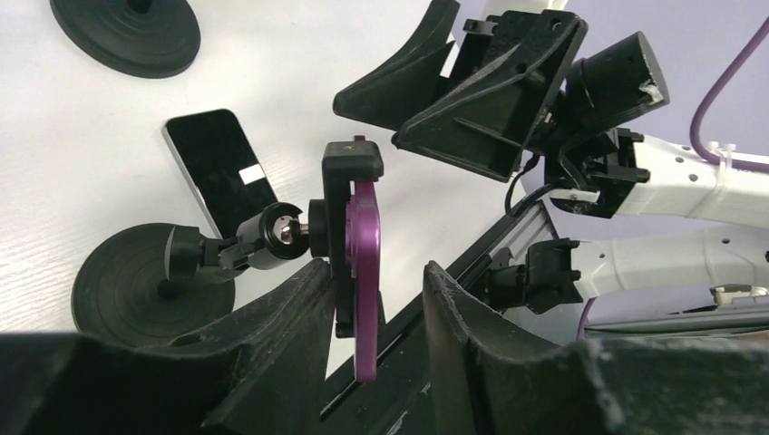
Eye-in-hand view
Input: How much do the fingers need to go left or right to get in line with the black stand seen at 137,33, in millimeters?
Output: 217 to the left
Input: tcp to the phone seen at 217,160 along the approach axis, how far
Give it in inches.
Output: 7.5
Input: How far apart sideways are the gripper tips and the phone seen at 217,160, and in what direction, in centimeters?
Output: 15.8 to the left
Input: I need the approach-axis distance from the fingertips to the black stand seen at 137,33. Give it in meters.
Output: 0.256
